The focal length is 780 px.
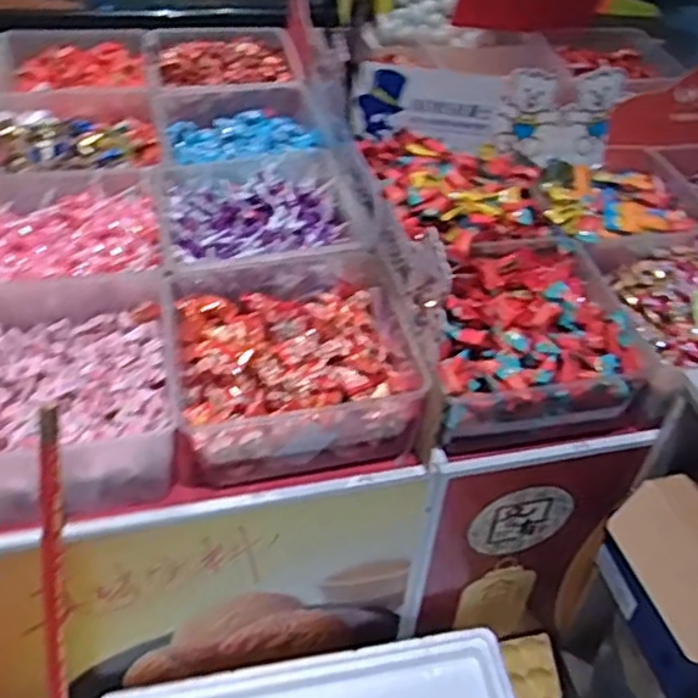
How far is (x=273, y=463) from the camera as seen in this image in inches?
39.38

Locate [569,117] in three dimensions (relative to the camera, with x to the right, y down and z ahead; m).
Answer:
(0.413, -0.433, 1.416)

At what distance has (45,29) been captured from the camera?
1647 mm

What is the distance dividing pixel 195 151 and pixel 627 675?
119.6 centimetres

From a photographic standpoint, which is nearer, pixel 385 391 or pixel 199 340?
pixel 385 391

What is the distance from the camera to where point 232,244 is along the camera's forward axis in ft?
4.02

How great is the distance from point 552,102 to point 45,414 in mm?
1031

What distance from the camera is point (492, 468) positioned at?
102.8 cm

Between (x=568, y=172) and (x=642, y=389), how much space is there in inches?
19.46

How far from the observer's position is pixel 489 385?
0.98m

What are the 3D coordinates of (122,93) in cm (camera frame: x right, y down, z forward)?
(-43.2, -48.9, 147.8)

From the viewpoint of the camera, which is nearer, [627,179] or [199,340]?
[199,340]

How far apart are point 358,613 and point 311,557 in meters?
0.17

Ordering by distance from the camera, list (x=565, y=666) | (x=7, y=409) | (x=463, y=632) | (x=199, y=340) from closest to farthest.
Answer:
(x=7, y=409) < (x=199, y=340) < (x=463, y=632) < (x=565, y=666)

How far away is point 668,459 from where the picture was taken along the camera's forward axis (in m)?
1.04

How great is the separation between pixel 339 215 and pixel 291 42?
629mm

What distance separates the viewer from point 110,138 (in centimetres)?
140.2

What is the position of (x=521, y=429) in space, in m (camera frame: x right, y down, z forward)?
(0.236, 0.109, 1.061)

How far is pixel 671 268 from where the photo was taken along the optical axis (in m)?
1.22

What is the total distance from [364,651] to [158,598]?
0.35 metres

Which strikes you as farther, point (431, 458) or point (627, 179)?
point (627, 179)

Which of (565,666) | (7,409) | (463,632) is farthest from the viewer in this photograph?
(565,666)

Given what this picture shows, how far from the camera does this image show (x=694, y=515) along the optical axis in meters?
0.97
